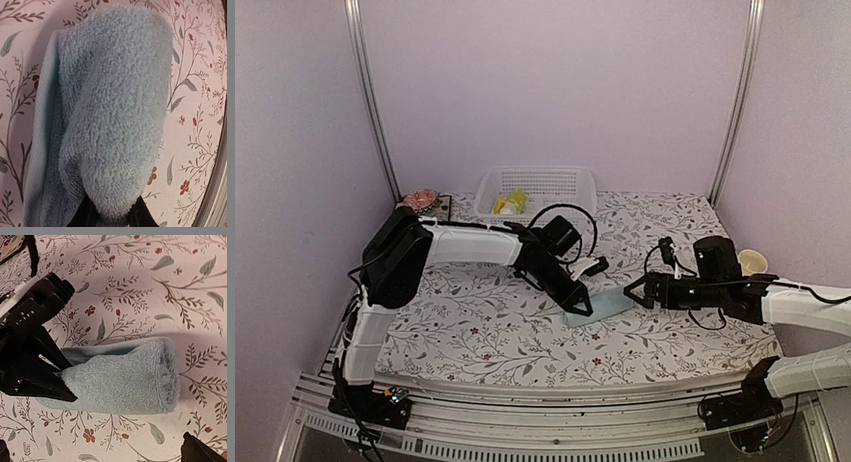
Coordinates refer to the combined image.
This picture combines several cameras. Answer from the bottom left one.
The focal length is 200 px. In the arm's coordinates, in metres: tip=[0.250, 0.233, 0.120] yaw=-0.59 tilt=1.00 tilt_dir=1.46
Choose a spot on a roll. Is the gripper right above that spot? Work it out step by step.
Roll: pixel (128, 380)
Going straight down, the gripper lands at: (162, 437)
Error right in the picture ≈ -0.006 m
Error up in the picture ≈ 0.049 m
Picture right, in the arm's axes = (cos(yaw), sin(yaw)) = (cos(-0.59), sin(-0.59)) = (0.831, -0.556)
Picture up, in the arm's axes = (-sin(yaw), cos(yaw)) = (0.556, 0.831)
Move = error right × picture right + error up × picture up = -0.006 × (0.831, -0.556) + 0.049 × (0.556, 0.831) = (0.022, 0.044) m
New position = tip + move = (0.250, 0.233) + (0.022, 0.044) = (0.272, 0.277) m
Length of the move = √(0.022² + 0.044²) = 0.049 m
Lined up (within 0.02 m)? 0.049 ≥ 0.02, so no
